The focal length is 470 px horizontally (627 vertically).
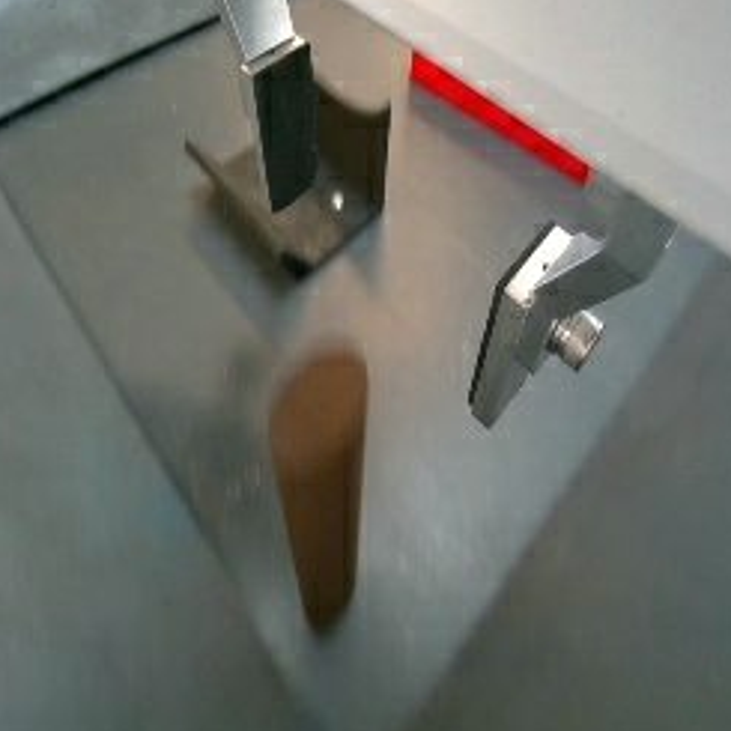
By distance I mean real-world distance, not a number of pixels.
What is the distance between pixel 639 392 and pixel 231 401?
0.269 metres

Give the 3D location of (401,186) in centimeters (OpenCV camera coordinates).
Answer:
(3.1, -11.6, 40.2)

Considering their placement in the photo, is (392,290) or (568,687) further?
(392,290)

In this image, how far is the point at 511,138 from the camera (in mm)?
436

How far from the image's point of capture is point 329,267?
35.8cm

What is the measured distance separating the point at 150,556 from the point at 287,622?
0.245 ft

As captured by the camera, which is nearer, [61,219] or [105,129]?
[61,219]

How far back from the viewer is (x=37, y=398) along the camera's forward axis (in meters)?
0.246

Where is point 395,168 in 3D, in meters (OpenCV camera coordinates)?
(0.026, -0.131, 0.412)

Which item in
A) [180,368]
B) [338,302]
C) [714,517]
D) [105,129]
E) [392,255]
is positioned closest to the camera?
[714,517]

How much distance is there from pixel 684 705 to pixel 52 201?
0.469 m

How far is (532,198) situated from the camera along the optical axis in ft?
1.321

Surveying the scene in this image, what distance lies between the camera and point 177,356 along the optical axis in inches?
12.44

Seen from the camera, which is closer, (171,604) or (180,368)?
(171,604)

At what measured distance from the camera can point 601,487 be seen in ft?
0.866

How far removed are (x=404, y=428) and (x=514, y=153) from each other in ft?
0.802

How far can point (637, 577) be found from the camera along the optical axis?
0.696 feet

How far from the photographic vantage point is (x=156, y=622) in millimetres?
205

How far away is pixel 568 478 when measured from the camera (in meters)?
0.290

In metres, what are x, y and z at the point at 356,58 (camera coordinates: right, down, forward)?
(-0.009, -0.242, 0.487)

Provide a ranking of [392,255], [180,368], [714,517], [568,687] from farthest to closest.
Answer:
1. [392,255]
2. [180,368]
3. [714,517]
4. [568,687]

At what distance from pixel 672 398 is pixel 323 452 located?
0.840ft

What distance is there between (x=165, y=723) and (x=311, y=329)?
0.657ft
